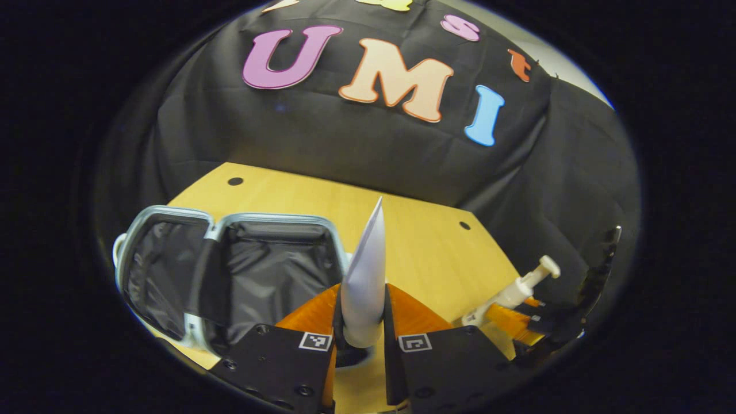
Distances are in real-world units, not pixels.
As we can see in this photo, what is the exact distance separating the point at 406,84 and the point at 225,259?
2.224ft

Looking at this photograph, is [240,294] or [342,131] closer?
[240,294]

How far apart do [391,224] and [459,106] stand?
528mm

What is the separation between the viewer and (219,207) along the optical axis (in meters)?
0.371

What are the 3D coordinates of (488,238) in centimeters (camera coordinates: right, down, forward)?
(49.5, 12.5, 63.8)

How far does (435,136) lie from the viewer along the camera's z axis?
0.558 m

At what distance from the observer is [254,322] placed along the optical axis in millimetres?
191

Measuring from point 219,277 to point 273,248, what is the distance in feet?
0.428

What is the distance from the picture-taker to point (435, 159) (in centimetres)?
61.7

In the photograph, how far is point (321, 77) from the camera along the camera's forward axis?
38.9 centimetres

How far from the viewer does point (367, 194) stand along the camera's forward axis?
0.656m

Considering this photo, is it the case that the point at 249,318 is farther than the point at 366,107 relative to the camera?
No

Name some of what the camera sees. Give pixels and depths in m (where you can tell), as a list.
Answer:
- open suitcase [241, 276]: 0.247 m
- tube [366, 276]

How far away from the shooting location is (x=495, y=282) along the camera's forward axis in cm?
40.9

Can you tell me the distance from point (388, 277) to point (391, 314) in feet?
0.911

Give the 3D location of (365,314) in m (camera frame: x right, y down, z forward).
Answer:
(-0.002, 0.070, 0.095)

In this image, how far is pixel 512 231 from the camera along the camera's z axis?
657mm

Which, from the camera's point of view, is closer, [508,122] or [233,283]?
[233,283]
